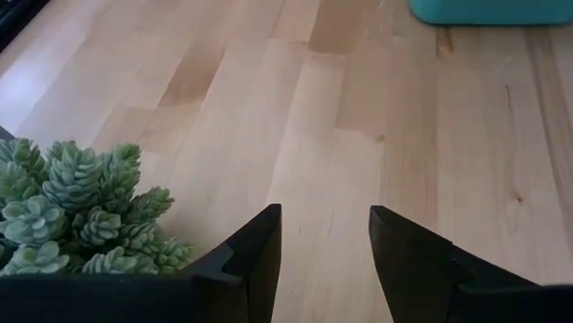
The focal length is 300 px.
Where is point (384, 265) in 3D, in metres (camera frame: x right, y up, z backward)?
(0.030, -0.031, -0.090)

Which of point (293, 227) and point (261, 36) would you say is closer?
point (293, 227)

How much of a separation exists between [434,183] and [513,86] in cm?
14.4

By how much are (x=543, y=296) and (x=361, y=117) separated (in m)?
0.27

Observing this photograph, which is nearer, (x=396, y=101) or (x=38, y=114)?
(x=396, y=101)

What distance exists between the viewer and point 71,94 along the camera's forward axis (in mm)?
343

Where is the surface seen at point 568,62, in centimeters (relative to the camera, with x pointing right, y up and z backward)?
(29.3, 10.3, -30.8)

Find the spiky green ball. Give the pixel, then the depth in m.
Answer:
(73,205), 0.139 m

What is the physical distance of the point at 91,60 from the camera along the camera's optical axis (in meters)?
0.37

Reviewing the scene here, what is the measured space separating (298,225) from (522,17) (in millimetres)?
325

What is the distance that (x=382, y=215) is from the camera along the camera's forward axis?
3.70 inches

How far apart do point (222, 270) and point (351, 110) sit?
0.26 meters

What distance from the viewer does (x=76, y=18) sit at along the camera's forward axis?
0.41 metres

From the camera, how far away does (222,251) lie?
70 mm

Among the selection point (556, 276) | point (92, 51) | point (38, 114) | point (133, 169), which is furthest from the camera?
point (92, 51)

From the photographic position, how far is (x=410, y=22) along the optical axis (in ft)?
1.17

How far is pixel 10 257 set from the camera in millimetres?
121

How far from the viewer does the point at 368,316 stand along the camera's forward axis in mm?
213
